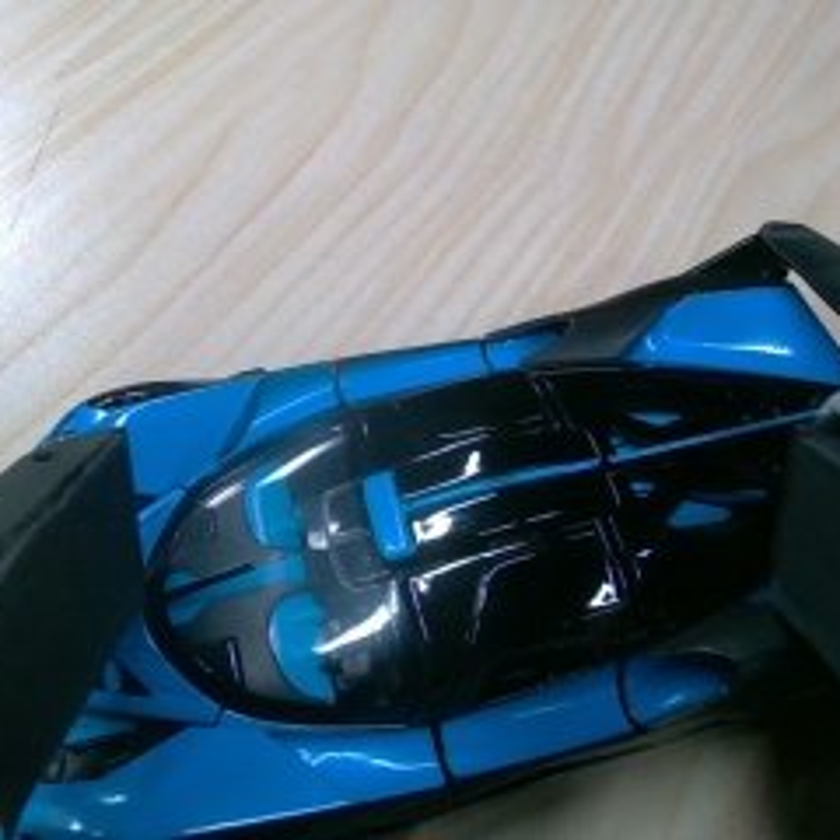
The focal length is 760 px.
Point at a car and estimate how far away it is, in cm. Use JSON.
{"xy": [456, 523], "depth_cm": 9.4}
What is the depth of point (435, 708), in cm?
9.3
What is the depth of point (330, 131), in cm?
18.2
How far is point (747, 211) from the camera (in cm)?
17.4
